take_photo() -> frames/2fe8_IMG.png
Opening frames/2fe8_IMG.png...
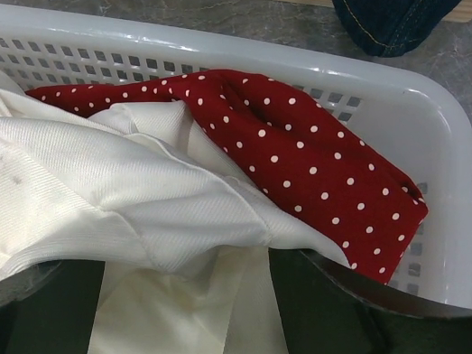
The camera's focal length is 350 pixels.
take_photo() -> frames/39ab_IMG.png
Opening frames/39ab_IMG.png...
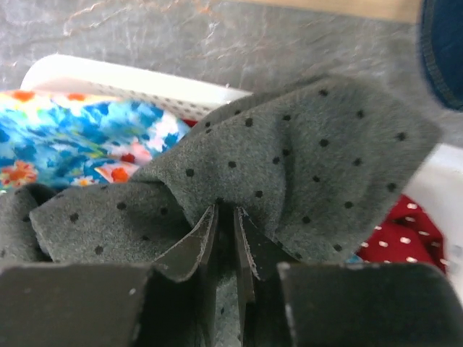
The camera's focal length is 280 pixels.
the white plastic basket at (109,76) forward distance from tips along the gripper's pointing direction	10.9 centimeters
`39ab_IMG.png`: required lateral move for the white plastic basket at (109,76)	left
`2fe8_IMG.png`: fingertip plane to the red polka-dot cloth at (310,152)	3.5 centimeters
